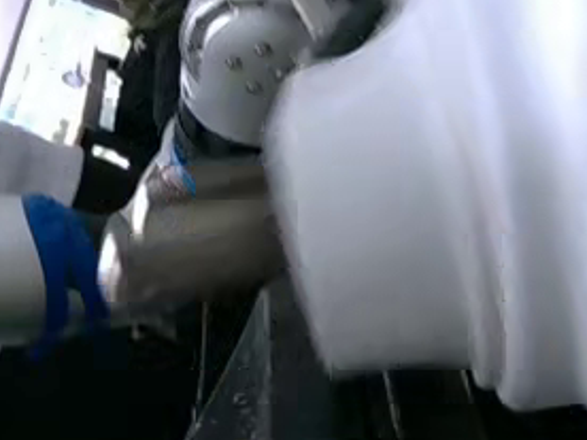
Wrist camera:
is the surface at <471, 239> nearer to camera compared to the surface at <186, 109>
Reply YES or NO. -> YES
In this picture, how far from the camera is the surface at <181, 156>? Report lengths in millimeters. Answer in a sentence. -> Looking through the camera, the surface at <181, 156> is about 319 millimetres away.
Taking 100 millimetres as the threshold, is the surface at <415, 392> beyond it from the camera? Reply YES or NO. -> NO
